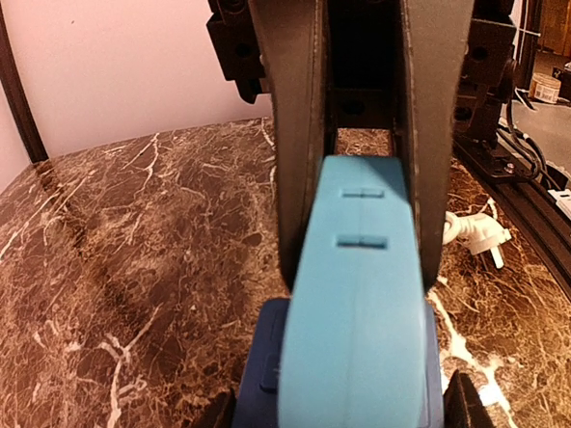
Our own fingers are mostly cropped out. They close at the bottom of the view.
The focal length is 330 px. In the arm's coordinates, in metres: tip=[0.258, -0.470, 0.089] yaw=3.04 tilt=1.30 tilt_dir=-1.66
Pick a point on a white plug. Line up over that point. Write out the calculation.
White plug: pixel (483, 233)
Going straight down, the gripper lands at: (308, 408)
Offset right in the picture ≈ 0.128 m
Offset up in the picture ≈ 0.130 m
Picture right, in the arm's axes = (cos(yaw), sin(yaw)) = (cos(3.04), sin(3.04)) = (-0.995, 0.101)
Picture up, in the arm's axes = (-sin(yaw), cos(yaw)) = (-0.101, -0.995)
Move = offset right * picture right + offset up * picture up = 0.128 * (-0.995, 0.101) + 0.130 * (-0.101, -0.995) = (-0.140, -0.116) m
Target = tip + move = (0.258, -0.470) + (-0.140, -0.116) = (0.118, -0.586) m
Length of the move = sqrt((-0.140)^2 + (-0.116)^2) = 0.182 m
Already lined up (within 0.02 m)? 0.182 >= 0.02, so no
